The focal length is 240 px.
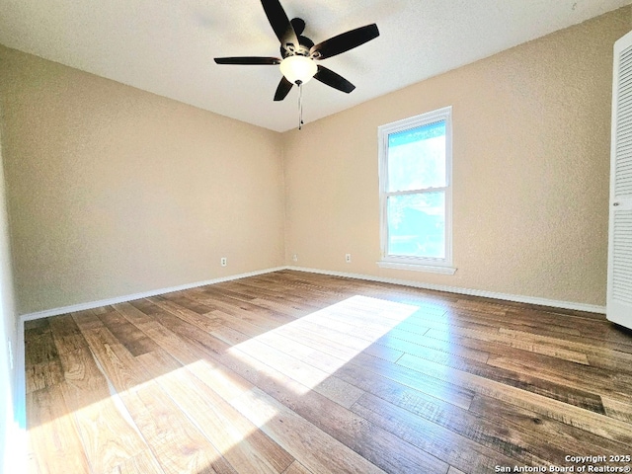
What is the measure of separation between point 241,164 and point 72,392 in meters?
3.33

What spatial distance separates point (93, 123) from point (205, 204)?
4.69ft

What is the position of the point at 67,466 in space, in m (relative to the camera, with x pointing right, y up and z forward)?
(-0.88, -0.82, 0.86)

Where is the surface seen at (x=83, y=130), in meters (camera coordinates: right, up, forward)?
(-2.45, 1.12, 2.55)

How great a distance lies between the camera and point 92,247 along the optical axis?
2607 millimetres

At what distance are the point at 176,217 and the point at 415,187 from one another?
3.18 meters

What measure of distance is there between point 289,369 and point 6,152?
10.2 feet

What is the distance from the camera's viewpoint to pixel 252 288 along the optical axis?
326 cm

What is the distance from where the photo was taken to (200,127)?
343 cm

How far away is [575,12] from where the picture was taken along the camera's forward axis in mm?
1959

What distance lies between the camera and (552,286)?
2.27 metres

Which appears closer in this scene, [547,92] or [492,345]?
[492,345]

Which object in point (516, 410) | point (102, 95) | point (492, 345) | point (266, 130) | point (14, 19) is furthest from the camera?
point (266, 130)

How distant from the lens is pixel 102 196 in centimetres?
267

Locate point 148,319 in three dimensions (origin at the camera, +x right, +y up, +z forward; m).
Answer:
(-1.54, -0.76, 2.23)

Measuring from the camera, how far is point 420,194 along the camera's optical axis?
3.09m

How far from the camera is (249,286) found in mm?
3373

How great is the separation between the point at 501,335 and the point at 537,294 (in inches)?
40.1

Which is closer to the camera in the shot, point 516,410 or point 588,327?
point 516,410

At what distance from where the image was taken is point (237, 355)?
1592 millimetres

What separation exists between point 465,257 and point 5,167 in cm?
457

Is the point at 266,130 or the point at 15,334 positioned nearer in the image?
the point at 15,334

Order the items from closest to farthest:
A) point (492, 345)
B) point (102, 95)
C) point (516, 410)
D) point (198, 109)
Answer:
point (516, 410) < point (492, 345) < point (102, 95) < point (198, 109)
